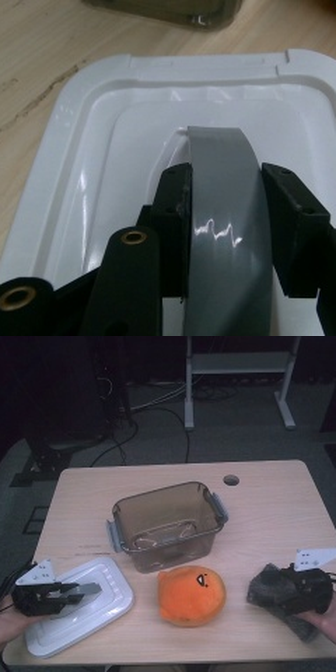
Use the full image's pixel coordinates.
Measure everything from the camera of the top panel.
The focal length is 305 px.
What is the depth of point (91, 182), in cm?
15.8
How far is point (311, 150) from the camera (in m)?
0.171
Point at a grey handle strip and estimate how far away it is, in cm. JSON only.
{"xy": [227, 210], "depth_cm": 9.1}
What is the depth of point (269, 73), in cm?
18.8
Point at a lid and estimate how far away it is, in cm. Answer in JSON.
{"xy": [334, 132], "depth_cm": 17.7}
